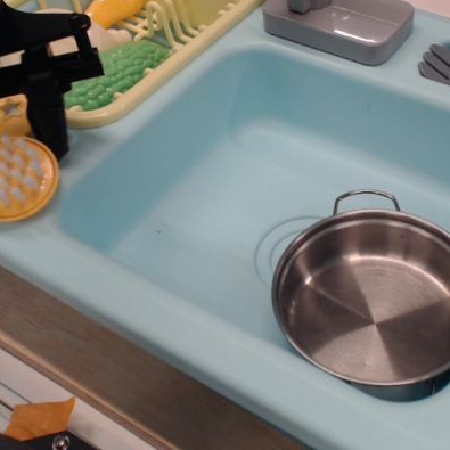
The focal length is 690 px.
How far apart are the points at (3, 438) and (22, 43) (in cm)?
16.1
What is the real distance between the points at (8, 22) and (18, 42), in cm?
1.9
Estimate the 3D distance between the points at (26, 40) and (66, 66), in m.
0.022
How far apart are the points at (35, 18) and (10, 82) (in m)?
0.031
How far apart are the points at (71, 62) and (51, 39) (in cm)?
1.8
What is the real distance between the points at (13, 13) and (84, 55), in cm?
3.7
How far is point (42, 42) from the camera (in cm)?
30.2
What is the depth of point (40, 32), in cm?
30.4
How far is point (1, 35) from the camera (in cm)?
30.4
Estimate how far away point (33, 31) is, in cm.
30.5
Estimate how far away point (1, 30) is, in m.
0.307
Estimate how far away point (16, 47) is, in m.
0.298
